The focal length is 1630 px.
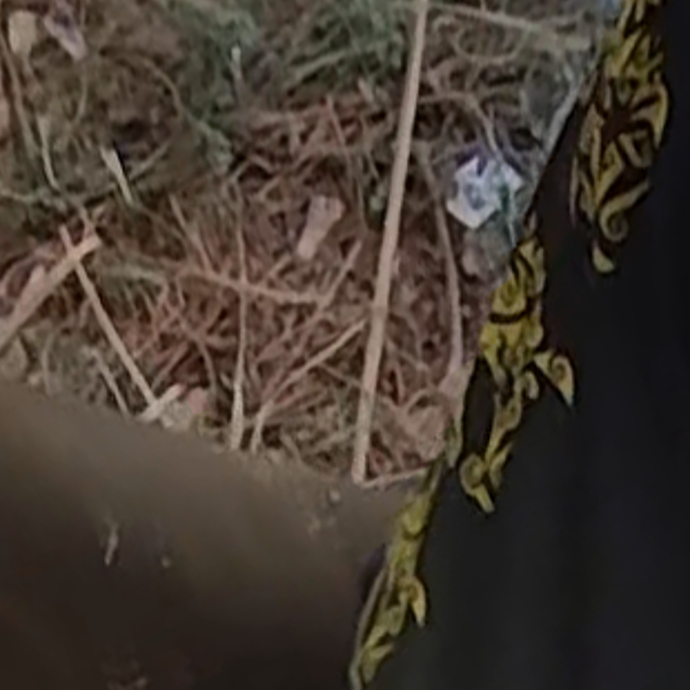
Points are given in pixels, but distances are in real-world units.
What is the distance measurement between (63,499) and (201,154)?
0.614 metres

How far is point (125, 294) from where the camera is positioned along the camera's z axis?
1.002 m

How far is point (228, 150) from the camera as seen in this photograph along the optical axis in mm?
1041

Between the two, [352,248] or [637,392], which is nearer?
[637,392]

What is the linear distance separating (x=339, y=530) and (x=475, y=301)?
521 millimetres

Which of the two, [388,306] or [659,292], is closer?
[659,292]

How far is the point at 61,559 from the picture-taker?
43.8cm

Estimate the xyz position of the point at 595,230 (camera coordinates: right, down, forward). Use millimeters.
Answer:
(42, -19, 274)

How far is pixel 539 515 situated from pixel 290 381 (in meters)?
0.665

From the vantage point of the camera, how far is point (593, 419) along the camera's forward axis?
285mm

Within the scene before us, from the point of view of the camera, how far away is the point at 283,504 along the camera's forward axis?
1.555ft

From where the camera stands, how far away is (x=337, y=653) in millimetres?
474

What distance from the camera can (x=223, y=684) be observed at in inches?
18.24

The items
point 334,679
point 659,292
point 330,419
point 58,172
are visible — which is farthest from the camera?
point 58,172

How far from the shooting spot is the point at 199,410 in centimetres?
96.3

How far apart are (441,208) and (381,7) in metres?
0.141

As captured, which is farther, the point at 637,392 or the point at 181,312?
the point at 181,312

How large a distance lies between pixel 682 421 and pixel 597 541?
0.101 feet

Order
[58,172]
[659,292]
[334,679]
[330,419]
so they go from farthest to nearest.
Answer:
[58,172], [330,419], [334,679], [659,292]

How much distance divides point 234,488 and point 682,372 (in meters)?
0.229

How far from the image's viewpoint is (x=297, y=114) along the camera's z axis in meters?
1.044

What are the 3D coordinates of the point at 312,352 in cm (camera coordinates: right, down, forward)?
(-1.9, 0.5, 96.8)

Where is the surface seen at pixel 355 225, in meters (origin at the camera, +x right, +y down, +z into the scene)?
(0.007, -0.073, 1.019)
